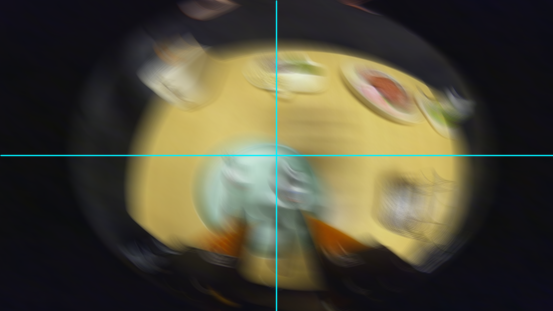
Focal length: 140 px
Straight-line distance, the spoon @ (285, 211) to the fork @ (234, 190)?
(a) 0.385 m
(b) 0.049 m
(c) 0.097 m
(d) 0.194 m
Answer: c
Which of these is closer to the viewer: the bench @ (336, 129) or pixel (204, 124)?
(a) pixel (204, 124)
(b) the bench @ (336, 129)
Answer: b
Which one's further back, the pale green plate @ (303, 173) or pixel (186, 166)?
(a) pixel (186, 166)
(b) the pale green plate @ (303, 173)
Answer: a
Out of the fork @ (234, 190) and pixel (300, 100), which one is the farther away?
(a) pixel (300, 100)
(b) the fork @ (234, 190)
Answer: a
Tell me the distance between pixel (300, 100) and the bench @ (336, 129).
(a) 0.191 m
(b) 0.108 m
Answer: b
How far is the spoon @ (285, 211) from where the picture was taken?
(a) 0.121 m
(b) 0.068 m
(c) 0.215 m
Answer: c
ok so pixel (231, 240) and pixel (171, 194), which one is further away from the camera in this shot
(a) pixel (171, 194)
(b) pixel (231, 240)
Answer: a
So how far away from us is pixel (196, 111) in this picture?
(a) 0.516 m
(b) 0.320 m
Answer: b
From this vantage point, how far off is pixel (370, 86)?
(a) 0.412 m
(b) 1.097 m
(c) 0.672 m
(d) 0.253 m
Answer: d
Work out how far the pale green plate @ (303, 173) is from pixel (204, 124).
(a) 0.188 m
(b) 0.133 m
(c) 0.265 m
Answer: c
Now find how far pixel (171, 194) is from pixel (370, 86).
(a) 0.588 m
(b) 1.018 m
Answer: a
